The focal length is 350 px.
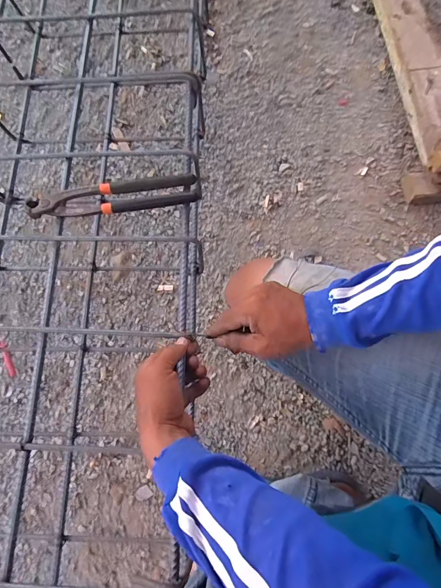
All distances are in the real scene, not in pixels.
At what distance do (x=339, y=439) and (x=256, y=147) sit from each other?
2.117ft

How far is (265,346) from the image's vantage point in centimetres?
36.7

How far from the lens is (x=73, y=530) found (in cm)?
58.9

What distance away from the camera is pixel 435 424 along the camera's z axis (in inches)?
14.49

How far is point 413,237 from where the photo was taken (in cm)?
76.6

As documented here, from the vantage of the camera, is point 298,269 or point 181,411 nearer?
point 181,411

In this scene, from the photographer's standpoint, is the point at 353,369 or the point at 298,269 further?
the point at 298,269

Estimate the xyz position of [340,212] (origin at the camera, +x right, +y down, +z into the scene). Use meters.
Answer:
(0.260, -0.176, 0.774)

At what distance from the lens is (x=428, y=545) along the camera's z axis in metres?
0.290

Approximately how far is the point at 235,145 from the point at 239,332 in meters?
0.569

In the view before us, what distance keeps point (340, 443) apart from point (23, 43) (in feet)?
3.816

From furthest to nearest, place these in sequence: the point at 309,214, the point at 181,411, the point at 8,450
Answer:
the point at 309,214 → the point at 8,450 → the point at 181,411

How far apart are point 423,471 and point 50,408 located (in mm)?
608

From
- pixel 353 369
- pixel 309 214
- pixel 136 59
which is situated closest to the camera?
pixel 353 369

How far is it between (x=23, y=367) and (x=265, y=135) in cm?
72.6

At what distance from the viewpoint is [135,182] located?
45.9 centimetres

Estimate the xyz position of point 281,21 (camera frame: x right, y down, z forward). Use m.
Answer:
(0.154, -0.690, 0.913)

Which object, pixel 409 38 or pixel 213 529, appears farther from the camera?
pixel 409 38

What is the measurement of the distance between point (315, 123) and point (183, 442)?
0.788 m

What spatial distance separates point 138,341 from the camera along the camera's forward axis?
0.693 metres

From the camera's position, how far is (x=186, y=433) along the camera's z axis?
0.343 meters

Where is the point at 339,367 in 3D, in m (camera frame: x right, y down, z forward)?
(0.141, 0.088, 0.417)

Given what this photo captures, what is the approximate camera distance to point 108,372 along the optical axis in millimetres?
673
